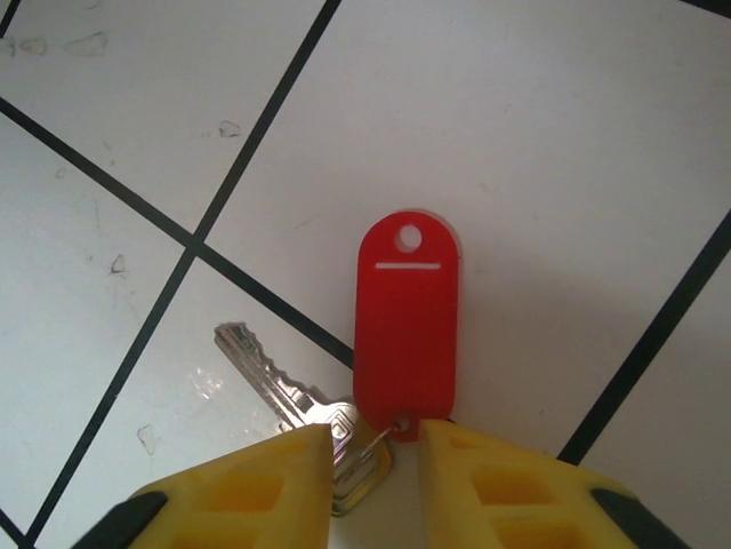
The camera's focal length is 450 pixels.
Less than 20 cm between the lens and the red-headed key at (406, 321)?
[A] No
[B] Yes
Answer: [B] Yes
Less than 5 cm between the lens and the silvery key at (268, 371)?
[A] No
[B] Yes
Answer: [A] No
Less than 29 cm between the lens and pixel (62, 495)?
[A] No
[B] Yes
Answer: [B] Yes
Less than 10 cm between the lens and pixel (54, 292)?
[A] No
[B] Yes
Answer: [A] No
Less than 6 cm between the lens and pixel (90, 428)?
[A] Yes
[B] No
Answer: [B] No
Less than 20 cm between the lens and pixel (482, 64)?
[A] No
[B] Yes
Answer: [B] Yes
